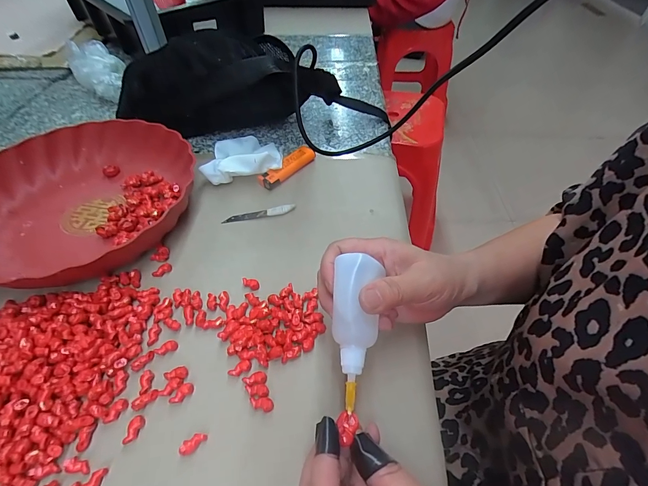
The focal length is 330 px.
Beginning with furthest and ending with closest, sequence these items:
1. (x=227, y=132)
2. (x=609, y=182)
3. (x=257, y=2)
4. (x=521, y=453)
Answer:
(x=257, y=2), (x=227, y=132), (x=609, y=182), (x=521, y=453)

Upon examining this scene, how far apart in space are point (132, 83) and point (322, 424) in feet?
1.62

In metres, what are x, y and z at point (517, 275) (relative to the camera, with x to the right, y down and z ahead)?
(0.175, 0.030, 0.302)

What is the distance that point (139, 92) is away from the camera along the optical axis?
46.7 cm

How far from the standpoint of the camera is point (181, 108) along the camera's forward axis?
457 millimetres

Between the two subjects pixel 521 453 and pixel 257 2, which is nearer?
pixel 521 453

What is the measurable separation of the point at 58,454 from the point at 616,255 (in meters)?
0.39

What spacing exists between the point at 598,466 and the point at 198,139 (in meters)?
0.53

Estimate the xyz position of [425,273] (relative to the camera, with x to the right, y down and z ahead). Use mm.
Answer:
(73, 21, 239)

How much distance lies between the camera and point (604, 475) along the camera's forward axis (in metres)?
0.17

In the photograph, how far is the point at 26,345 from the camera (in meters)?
0.26

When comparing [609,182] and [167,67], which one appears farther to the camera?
[167,67]

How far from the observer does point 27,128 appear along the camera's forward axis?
526mm

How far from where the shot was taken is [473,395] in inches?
14.18

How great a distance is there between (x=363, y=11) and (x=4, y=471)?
1.10m

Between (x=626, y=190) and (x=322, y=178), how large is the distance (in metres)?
0.28

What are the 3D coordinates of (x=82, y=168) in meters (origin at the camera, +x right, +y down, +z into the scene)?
(-0.319, -0.099, 0.441)

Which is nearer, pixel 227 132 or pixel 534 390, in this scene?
pixel 534 390

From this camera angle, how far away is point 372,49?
71.2 cm

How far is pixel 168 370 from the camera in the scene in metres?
0.27

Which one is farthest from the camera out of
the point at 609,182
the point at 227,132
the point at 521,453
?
the point at 227,132

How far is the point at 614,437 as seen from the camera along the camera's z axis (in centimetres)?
17.1

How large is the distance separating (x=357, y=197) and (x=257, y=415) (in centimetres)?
24.9
